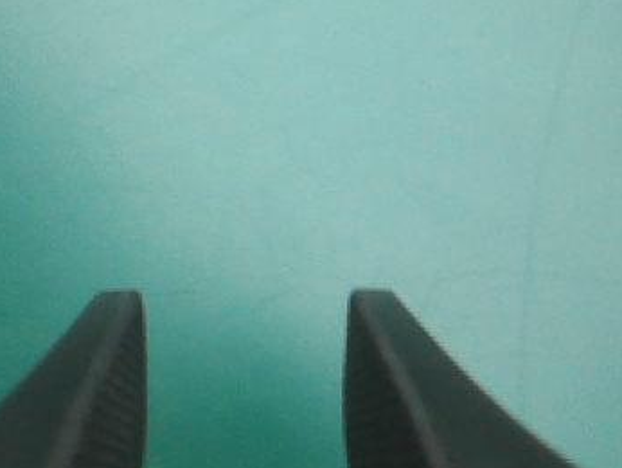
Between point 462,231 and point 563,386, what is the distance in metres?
0.047

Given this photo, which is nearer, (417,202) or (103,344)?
(103,344)

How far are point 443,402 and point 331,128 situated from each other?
6.55 inches

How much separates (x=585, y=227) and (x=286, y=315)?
0.282ft

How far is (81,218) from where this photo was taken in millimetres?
241

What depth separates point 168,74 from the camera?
24.7 centimetres

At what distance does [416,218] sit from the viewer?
0.251 m

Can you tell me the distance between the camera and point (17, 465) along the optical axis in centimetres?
7.7

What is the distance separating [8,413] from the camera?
8.6 centimetres

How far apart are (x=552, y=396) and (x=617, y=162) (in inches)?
2.63

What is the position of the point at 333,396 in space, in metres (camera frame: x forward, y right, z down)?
(0.244, 0.006, 0.042)

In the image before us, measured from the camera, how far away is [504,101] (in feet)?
0.836

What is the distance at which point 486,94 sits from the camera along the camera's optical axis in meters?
0.255

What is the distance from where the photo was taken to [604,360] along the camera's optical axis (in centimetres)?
24.7

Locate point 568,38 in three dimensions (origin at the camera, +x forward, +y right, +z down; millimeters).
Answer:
(258, 74, -56)

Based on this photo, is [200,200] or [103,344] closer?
[103,344]

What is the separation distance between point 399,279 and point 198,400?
0.206 feet

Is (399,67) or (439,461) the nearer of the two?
(439,461)

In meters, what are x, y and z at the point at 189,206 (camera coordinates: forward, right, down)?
(0.244, -0.033, -0.008)

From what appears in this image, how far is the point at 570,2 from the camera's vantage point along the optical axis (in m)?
0.258
